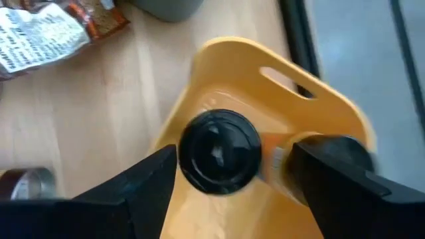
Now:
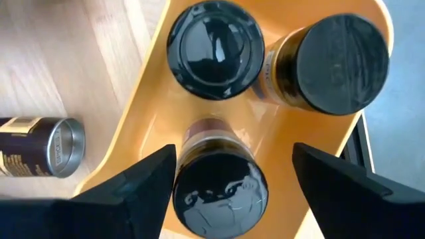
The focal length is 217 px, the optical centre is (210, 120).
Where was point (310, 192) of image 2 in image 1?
on the gripper
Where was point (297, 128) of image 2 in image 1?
[289, 208]
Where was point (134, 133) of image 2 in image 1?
hidden
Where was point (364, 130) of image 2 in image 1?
hidden
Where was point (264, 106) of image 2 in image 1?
[258, 181]
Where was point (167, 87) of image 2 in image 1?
hidden
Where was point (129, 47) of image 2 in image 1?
[138, 116]
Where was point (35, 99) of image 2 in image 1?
[34, 156]
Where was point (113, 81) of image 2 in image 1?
[116, 146]
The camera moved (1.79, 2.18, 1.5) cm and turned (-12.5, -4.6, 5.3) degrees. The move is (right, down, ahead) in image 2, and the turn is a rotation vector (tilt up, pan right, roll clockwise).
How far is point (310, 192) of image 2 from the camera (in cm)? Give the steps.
Match in image 1: it moves with the camera, so can't triangulate
Depth ≈ 9.0 cm
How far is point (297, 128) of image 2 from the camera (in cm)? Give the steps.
Match in image 1: (289, 208)
Lens distortion: small
Without the rotation = (289, 208) rotated by (12.5, 4.6, -5.3) degrees = (310, 151)
Disparity in y = 151 - 128 = 23 px
Pixels from centre = 151 - 120 = 31 px
Depth = (focal length × move down - pixels from centre × move ahead) / disparity = (217 × 2.18 - 31 × 1.5) / 23 = (473.06 - 46.5) / 23 = 426.56 / 23 = 18.5 cm
